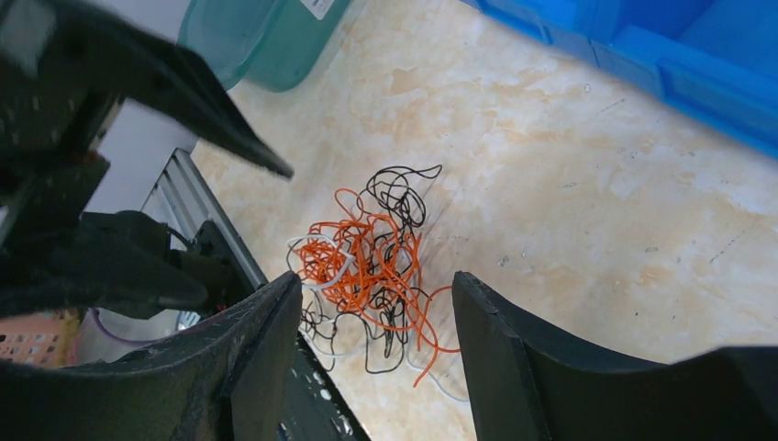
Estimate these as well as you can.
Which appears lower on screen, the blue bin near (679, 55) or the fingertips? The fingertips
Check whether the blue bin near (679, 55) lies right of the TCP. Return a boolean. True
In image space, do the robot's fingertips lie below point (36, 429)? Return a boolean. False
